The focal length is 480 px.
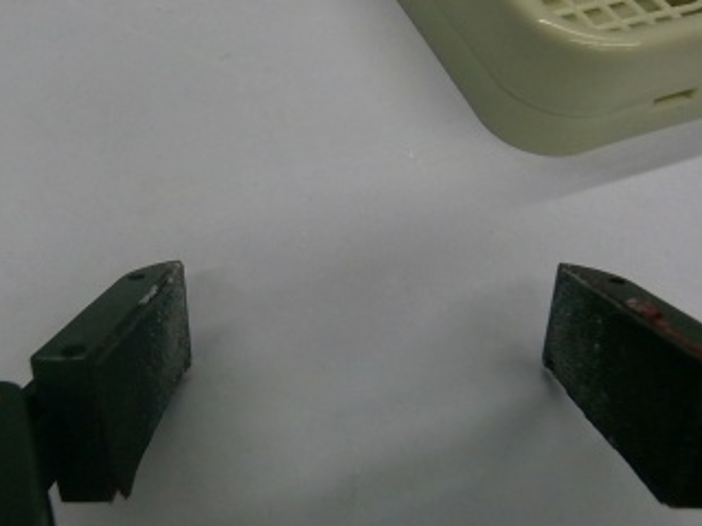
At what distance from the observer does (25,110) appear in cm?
13.2

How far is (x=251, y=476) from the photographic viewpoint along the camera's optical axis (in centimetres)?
9.1

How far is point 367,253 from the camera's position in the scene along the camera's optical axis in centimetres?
11.7

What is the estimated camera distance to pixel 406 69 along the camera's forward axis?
0.493 feet

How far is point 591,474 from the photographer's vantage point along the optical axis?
0.096 metres

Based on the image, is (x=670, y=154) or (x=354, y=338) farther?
(x=670, y=154)

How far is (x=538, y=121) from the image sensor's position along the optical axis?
0.421 feet

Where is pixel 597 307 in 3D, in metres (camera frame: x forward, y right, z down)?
(0.079, 0.040, 0.007)

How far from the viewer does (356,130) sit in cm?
13.6

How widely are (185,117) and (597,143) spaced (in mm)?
117

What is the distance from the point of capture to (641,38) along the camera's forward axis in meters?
0.112

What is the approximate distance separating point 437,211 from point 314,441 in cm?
6.4

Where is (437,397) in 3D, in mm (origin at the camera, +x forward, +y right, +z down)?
(101, 18, 28)

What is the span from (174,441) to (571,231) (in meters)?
0.106

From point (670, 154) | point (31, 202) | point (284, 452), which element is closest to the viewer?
point (284, 452)

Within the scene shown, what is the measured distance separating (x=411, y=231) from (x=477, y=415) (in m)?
0.046

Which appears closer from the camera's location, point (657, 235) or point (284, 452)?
point (284, 452)

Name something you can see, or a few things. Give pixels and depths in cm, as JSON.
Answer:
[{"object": "soap dish", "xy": [604, 66], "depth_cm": 11.3}]
